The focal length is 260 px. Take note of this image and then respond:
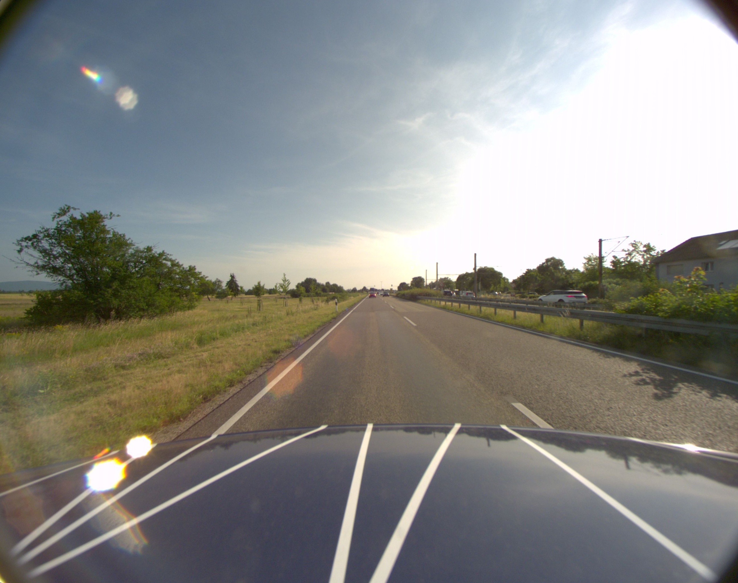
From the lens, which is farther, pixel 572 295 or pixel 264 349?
pixel 572 295

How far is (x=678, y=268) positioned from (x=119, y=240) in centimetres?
6047

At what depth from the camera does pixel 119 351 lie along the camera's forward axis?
1024 cm

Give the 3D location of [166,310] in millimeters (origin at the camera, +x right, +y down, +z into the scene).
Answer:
(-13979, 1139, 17804)

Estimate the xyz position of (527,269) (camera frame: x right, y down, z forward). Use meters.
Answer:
(47.46, -7.55, 78.48)

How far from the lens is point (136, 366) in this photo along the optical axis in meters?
7.57

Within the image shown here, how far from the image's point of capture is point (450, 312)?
1797 cm

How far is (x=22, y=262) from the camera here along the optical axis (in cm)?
1428

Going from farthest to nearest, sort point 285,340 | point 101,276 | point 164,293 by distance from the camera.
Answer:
point 164,293, point 101,276, point 285,340

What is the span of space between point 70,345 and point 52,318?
712 centimetres

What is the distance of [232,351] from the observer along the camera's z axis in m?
7.61

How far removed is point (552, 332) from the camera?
914 cm

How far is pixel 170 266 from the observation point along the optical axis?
830 inches

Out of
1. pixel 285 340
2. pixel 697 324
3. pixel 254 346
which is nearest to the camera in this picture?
pixel 697 324

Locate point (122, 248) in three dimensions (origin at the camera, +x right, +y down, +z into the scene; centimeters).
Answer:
(-1502, -279, 1567)

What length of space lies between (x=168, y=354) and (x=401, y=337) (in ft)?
25.3

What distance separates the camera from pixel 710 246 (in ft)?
109

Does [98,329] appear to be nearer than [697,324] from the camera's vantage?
No

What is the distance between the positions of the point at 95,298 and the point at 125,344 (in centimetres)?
569

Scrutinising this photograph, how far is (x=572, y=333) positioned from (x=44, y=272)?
2595cm

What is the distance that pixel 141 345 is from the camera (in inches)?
442

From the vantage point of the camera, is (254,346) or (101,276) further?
(101,276)

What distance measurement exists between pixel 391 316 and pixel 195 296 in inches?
663
